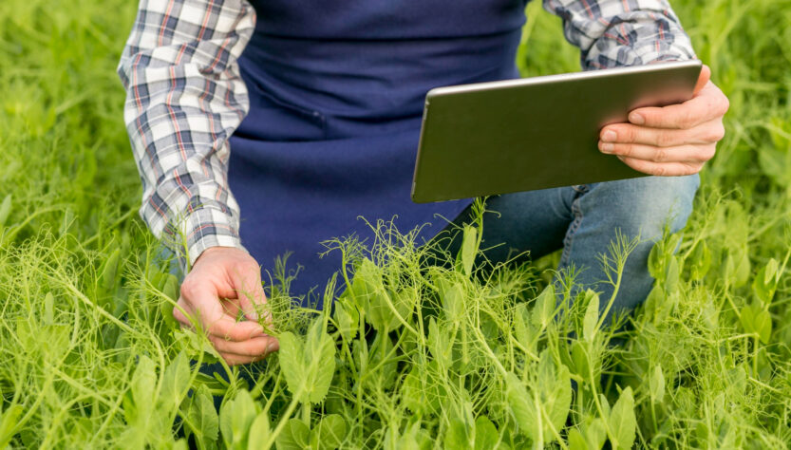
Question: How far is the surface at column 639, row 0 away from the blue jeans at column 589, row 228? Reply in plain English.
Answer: Approximately 8.7 inches.

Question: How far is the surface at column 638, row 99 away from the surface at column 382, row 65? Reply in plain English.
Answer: Approximately 11.5 inches.

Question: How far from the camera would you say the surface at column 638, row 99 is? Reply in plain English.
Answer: 38.2 inches or so.

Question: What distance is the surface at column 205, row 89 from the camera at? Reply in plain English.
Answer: About 43.6 inches.

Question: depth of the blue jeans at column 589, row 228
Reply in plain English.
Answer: About 44.3 inches from the camera.

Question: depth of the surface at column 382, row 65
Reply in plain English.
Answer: 45.8 inches or so.

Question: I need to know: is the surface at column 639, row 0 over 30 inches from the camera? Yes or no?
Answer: Yes.

